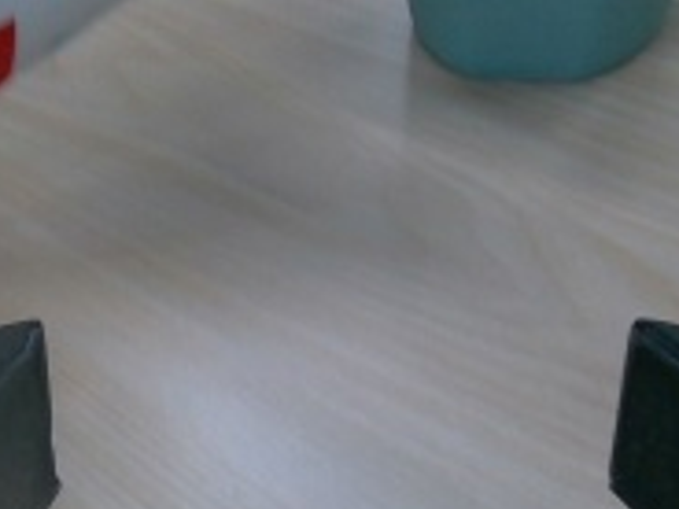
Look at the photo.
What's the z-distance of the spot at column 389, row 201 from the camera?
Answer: That's 20.9 centimetres.
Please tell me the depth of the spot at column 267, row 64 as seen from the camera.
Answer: 25.0 centimetres.
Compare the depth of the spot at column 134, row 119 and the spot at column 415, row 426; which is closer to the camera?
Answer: The spot at column 415, row 426 sits closer.
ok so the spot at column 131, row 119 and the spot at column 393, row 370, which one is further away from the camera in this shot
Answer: The spot at column 131, row 119 is more distant.
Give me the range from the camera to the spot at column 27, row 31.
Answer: It's roughly 17.4 centimetres from the lens.
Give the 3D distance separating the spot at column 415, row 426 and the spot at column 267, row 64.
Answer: I'd say 13.0 centimetres.
